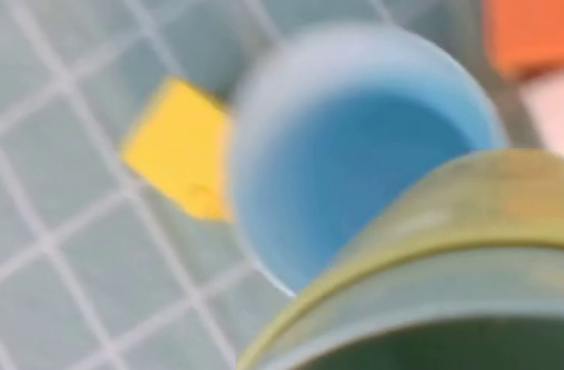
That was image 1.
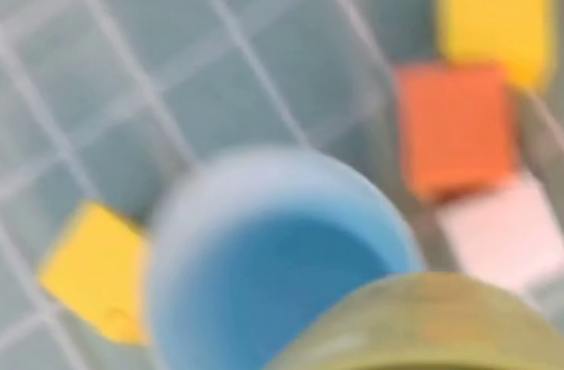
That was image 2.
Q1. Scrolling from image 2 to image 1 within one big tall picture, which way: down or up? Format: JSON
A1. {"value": "down"}

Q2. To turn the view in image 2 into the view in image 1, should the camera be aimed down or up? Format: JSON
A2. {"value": "down"}

